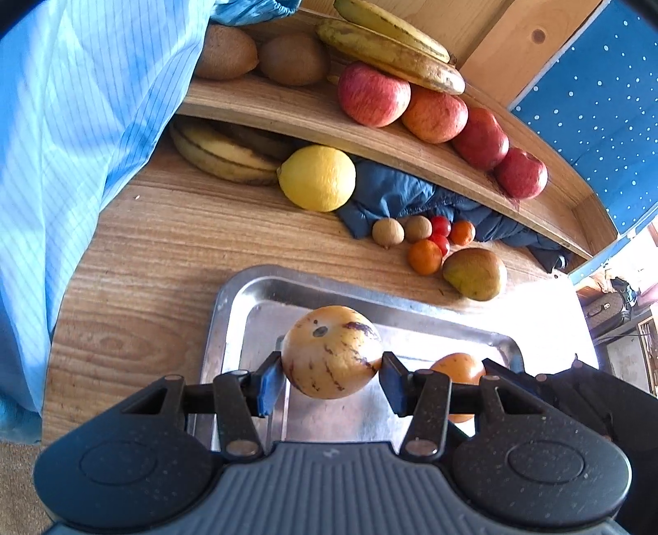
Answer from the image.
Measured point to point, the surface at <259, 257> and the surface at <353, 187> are 9.9 centimeters apart.
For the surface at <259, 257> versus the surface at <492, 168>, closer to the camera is the surface at <259, 257>.
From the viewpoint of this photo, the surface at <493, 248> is 36.8 centimeters away.
